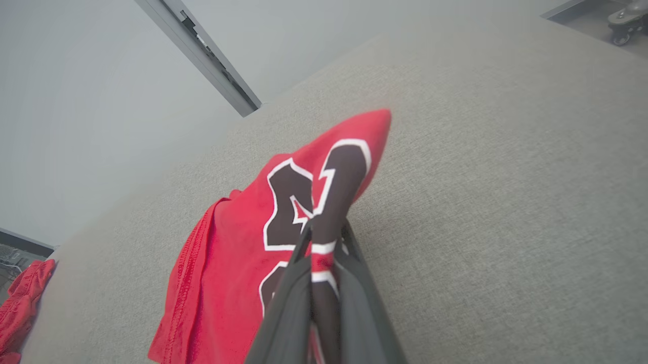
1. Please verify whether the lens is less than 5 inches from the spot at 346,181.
Yep
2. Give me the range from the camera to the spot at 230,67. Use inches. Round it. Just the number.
24
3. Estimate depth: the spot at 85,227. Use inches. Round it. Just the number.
19
